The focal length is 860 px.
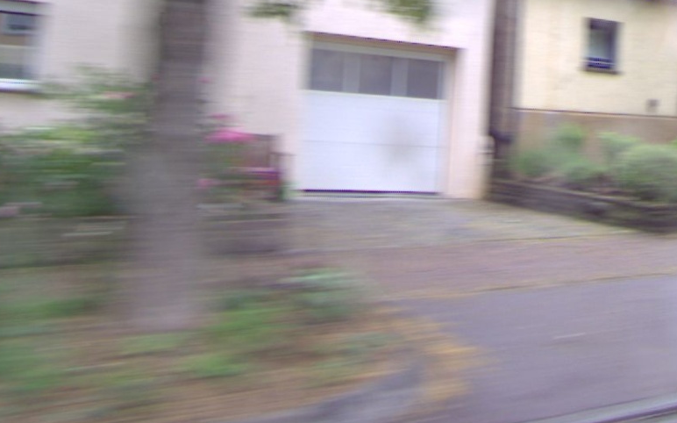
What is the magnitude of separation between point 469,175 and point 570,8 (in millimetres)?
3265

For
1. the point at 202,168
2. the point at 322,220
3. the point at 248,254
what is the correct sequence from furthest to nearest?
the point at 322,220, the point at 248,254, the point at 202,168

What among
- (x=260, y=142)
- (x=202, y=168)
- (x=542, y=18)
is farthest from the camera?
(x=542, y=18)

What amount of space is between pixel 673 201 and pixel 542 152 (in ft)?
9.54

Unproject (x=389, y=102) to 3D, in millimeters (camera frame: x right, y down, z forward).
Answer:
(793, -1622, 13392)

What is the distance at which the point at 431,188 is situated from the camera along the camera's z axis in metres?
13.8

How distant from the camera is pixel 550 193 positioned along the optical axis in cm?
1183

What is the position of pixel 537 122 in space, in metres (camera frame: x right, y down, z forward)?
(3.26, -1.39, 13.90)

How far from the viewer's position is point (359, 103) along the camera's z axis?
13.3 metres

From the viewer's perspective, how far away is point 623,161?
35.1 feet

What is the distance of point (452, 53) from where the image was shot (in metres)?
13.6

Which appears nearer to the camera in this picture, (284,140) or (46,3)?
(46,3)

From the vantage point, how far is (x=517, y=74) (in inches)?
542

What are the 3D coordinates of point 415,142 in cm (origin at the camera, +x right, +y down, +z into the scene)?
(122, -104, 1364)

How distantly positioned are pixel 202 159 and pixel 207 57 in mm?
563

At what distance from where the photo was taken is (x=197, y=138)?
16.7 ft

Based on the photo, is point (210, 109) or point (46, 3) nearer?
point (210, 109)

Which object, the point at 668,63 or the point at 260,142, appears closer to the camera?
the point at 260,142

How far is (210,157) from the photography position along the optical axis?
5.25 meters

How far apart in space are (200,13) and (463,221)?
230 inches

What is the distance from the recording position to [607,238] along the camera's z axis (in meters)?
9.28

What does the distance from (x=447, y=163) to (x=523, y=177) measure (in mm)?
1256

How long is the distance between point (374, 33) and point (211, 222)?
798 cm
